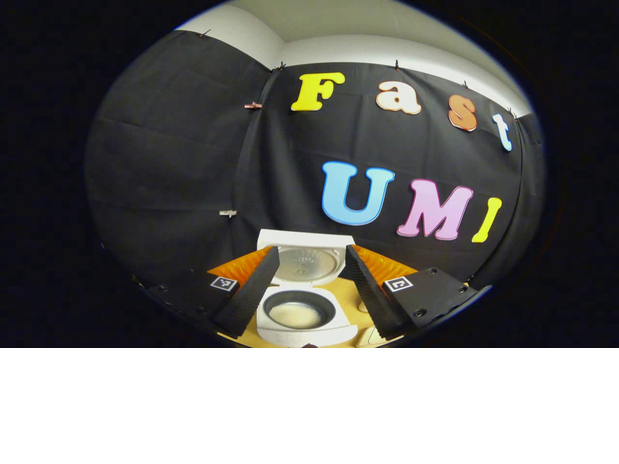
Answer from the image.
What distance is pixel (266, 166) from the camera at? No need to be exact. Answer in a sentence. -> The depth is 82 cm.
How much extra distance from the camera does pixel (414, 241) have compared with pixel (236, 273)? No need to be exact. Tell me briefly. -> Roughly 45 cm.
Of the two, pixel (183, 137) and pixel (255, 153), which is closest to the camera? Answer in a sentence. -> Pixel (183, 137) is in front.
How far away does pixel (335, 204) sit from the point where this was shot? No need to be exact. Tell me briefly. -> 70 cm, roughly.
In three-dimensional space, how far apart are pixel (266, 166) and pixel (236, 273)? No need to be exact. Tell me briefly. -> Just about 78 cm.
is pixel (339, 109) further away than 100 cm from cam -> No
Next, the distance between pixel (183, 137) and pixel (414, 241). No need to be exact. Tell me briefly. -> Somewhere around 121 cm.
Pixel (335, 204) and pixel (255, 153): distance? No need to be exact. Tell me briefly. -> roughly 56 cm
